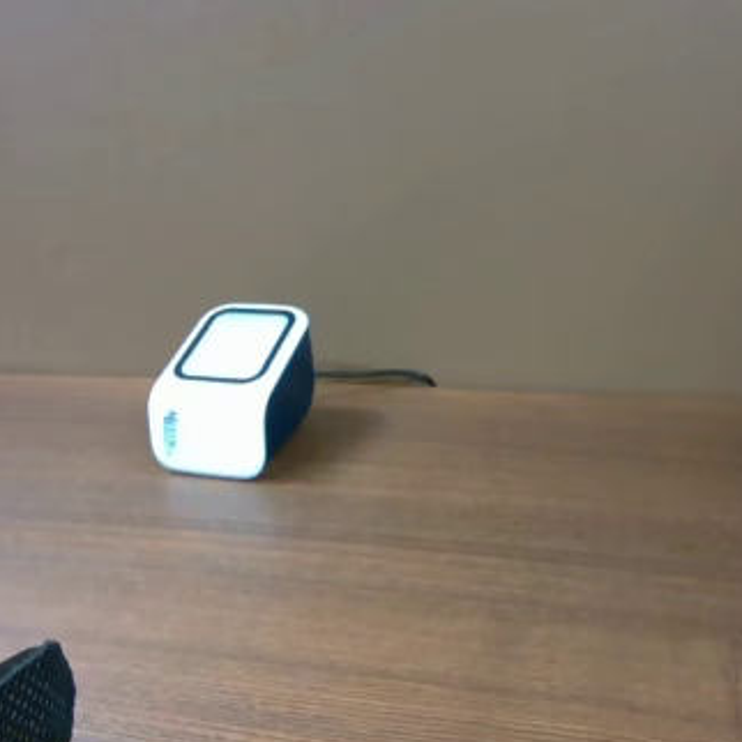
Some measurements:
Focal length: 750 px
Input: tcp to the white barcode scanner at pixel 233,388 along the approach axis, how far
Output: 39 cm
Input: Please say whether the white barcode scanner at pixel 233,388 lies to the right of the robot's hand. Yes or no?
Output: No
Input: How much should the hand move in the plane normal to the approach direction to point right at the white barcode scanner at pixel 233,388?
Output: 14 cm to the left; 12 cm down
